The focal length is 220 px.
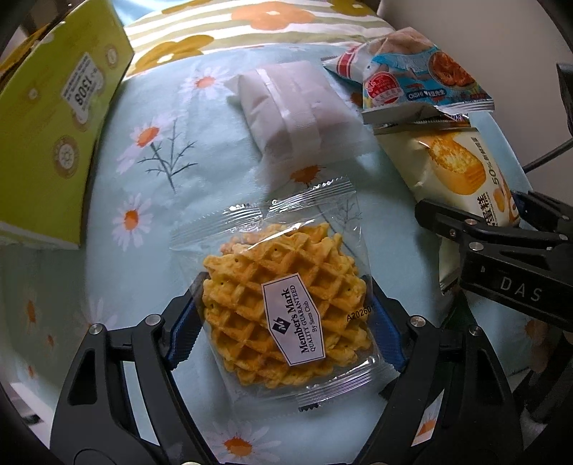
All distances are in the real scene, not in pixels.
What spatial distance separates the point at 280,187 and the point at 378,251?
7.6 cm

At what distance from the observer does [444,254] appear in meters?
0.111

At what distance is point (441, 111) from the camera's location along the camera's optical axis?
0.107 m

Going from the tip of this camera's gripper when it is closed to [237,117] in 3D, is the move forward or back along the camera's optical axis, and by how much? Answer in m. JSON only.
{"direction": "forward", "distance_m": 0.026}

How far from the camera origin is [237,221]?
128 millimetres

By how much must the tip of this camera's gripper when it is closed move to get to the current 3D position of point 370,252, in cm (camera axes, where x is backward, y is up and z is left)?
(-0.2, 1.3, -5.4)

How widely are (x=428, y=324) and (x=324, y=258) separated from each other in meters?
0.056

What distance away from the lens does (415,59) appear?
0.105 m

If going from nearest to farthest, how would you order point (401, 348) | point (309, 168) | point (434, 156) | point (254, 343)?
point (401, 348)
point (254, 343)
point (434, 156)
point (309, 168)

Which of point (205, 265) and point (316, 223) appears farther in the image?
point (316, 223)

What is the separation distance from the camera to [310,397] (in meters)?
0.099

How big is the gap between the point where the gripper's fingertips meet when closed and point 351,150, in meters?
0.091

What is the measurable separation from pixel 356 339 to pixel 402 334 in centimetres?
2.8

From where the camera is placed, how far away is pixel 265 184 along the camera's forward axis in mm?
141

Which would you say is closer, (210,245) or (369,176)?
(210,245)

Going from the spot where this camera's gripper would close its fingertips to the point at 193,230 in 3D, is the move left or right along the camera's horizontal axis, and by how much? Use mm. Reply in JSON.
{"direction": "left", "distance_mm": 57}

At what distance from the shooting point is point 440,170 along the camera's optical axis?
10.9cm

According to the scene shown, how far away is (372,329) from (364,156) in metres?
0.119

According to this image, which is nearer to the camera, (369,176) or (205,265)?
(205,265)

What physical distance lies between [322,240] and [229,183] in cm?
7.3

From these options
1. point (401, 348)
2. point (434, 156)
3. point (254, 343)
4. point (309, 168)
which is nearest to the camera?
point (401, 348)

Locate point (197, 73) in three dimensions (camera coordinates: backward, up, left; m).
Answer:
(-0.175, 0.148, 0.089)

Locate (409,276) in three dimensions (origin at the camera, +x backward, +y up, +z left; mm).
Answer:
(-128, -38, -83)

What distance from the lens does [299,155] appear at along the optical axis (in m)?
0.127

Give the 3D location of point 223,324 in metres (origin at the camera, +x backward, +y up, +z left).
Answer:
(-0.085, -0.046, 0.027)

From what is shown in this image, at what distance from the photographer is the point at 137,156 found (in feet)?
0.471

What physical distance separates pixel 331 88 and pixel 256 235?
0.365 ft
